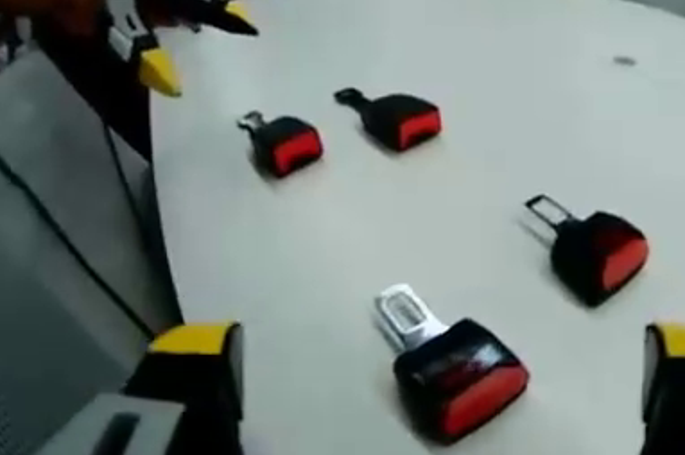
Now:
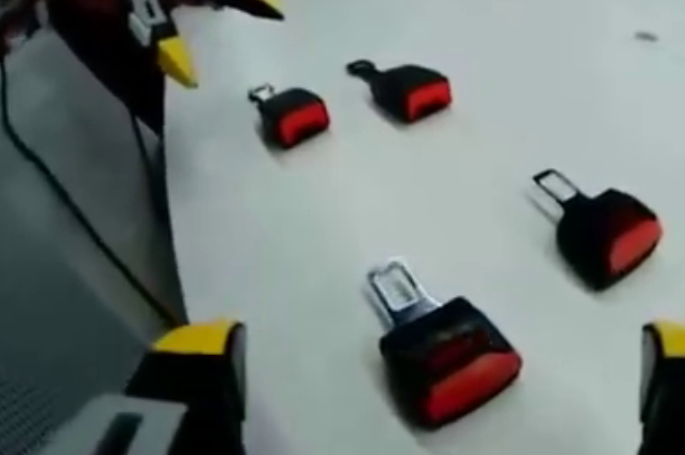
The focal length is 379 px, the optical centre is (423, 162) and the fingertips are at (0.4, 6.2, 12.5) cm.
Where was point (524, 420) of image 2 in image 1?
[532, 431]
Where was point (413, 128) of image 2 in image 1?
[404, 156]
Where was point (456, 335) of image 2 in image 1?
[465, 354]
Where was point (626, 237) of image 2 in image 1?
[616, 256]
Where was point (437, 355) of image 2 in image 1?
[448, 375]
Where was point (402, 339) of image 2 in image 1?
[413, 361]
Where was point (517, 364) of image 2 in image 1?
[525, 378]
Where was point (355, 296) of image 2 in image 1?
[363, 322]
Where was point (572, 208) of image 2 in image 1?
[564, 231]
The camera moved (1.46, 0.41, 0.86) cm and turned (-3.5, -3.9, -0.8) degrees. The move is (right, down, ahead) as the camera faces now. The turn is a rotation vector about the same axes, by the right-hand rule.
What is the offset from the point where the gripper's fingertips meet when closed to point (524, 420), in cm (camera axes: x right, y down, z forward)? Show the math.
Same point in image 1: (532, 431)
Lens distortion: too large to triangulate
Estimated depth ≈ 13.4 cm
Right of the camera ≈ 4.4 cm
Down from the camera ≈ 11.3 cm
From the fingertips = (right, down, depth) - fingertips = (4.4, 11.3, 13.4) - (0.4, 6.2, 12.5) = (4.0, 5.1, 0.9) cm
Between the fingers? no
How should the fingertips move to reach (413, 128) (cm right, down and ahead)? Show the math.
Same point in image 1: (404, 156)
Lens distortion: small
Without the rotation = (404, 156) rotated by (3.5, 3.9, 0.8) degrees = (430, 133)
Disparity in x = 430 - 413 = 17 px
Pixels from centre = 430 - 423 = 7 px
Depth = (focal length * move right - pixels from centre * move ahead) / disparity = (379 * 1.46 - 7 * 0.86) / 17 = (553.34 - 6.02) / 17 = 547.32 / 17 = 32.2 cm
Right of the camera = (x - centre x) * depth / focal length = (413 - 423) * 32.2 / 379 = -0.8 cm
Down from the camera = (y - centre y) * depth / focal length = (128 - 162) * 32.2 / 379 = -2.9 cm
From the fingertips = (right, down, depth) - fingertips = (-0.8, -2.9, 32.2) - (0.4, 6.2, 12.5) = (-1.2, -9.1, 19.7) cm
Between the fingers? no
